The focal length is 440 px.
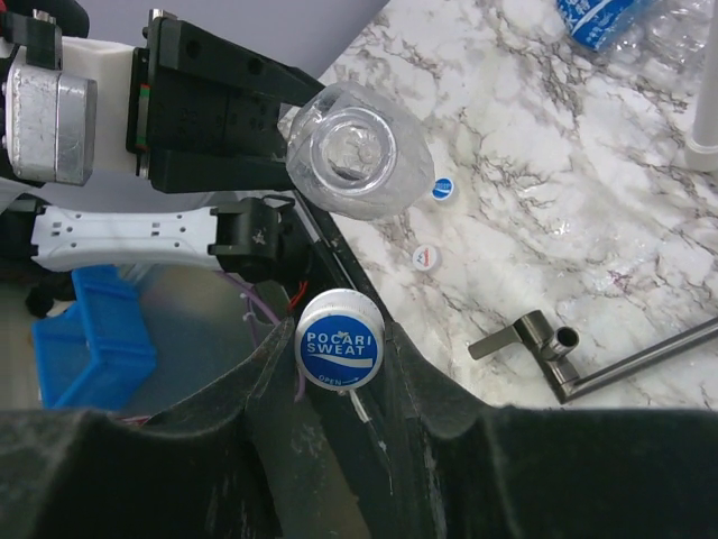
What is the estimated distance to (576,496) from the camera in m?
0.03

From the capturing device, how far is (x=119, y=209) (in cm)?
74.5

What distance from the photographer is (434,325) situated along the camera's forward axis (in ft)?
1.61

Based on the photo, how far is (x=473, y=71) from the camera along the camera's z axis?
54.2cm

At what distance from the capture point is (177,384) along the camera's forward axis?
706mm

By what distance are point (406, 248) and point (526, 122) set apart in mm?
195

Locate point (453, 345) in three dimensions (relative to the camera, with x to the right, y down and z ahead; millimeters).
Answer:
(98, 78, 473)

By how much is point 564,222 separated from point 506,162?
3.86 inches

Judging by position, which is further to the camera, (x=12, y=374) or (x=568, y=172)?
(x=12, y=374)

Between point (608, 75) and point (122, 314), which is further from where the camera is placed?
point (122, 314)

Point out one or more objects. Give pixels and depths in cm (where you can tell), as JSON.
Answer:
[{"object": "open-mouthed clear bottle", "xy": [395, 181]}, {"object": "round blue-and-white screw cap", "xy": [339, 343], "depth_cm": 13.9}]

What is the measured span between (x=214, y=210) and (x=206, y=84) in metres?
0.28

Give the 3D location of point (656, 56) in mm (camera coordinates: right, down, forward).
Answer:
(290, -213, 428)

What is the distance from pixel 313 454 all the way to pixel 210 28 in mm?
584

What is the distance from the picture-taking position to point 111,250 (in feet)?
1.57

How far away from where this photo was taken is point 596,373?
37.4cm

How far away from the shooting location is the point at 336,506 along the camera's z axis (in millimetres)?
500

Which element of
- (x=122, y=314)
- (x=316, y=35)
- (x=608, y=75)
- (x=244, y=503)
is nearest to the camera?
(x=244, y=503)
